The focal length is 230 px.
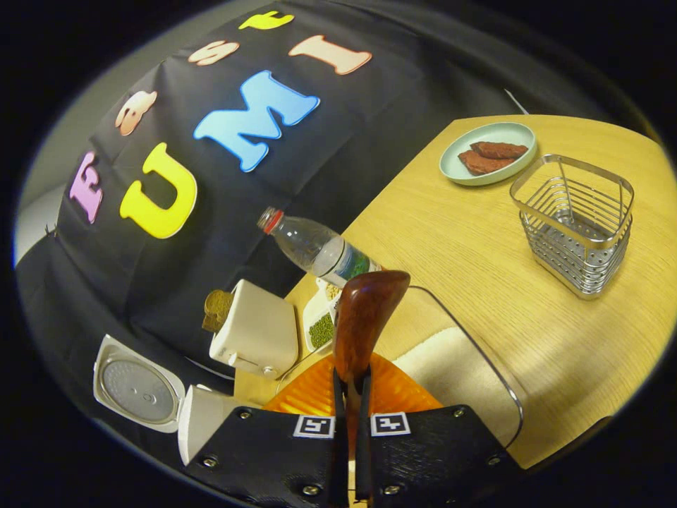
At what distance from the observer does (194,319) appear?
76.3 centimetres

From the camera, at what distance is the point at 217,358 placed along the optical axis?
35.0 cm

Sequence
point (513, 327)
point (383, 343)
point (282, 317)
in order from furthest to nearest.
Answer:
point (282, 317) → point (383, 343) → point (513, 327)

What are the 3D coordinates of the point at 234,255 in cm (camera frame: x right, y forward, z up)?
(-34.9, 70.2, -0.3)

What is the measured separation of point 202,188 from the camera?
1.973 ft

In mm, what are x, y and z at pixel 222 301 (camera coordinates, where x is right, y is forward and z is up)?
(-244, 419, -111)

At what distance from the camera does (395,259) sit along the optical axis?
396 mm

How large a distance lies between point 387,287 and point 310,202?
0.612 m

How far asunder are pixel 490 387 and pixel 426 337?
0.375 ft

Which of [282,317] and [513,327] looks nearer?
[513,327]

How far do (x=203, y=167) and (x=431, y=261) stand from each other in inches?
27.76

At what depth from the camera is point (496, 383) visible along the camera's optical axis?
0.137m

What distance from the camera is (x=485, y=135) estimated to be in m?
0.321

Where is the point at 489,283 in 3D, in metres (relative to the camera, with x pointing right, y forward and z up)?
(0.175, 0.219, -0.038)

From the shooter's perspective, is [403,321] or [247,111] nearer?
[403,321]

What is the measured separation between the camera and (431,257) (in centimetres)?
32.5

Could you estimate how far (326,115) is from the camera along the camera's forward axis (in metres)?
0.549

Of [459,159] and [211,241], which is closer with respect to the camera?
[459,159]

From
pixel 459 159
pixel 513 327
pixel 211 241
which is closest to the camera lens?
pixel 513 327

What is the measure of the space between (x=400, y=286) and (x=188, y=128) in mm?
833

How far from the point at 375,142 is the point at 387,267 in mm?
448

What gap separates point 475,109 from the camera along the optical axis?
512 millimetres

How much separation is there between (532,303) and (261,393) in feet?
1.912
